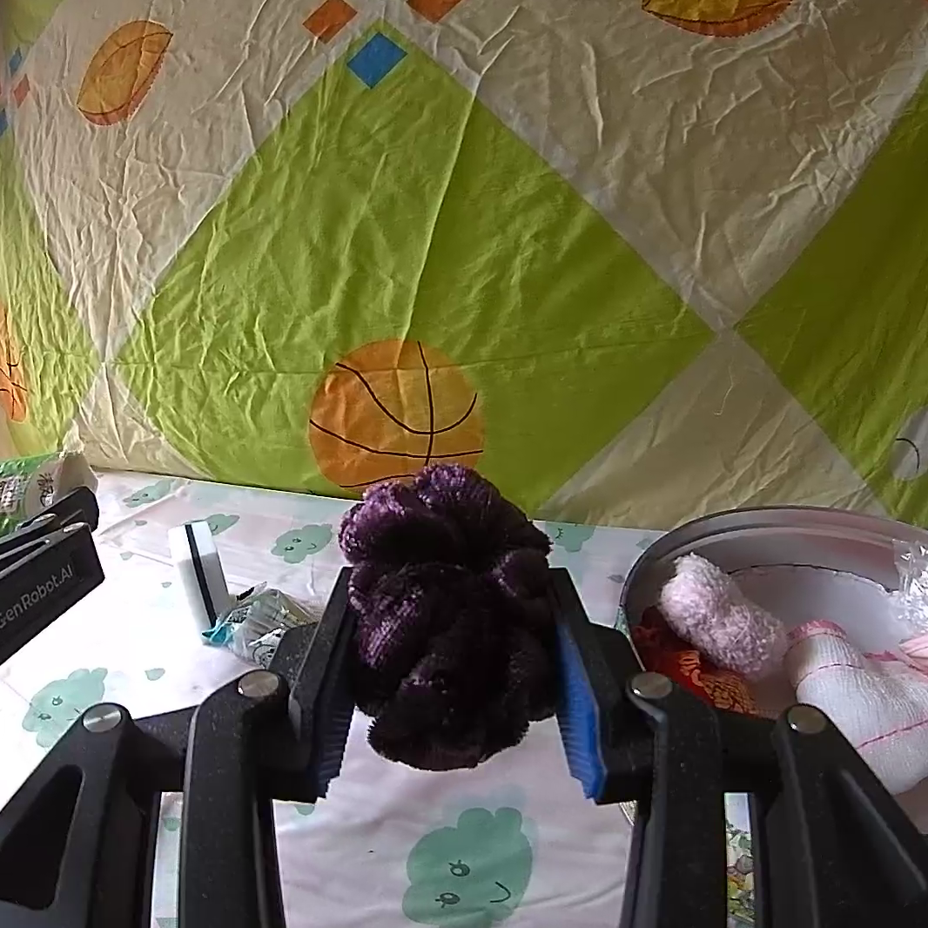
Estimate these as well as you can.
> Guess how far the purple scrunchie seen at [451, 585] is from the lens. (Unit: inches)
3.9 inches.
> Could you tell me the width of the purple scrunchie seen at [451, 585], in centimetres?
3.7 centimetres.
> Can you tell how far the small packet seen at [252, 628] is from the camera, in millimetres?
249 millimetres.
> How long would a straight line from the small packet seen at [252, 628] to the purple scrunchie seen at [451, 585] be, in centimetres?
19.3 centimetres.
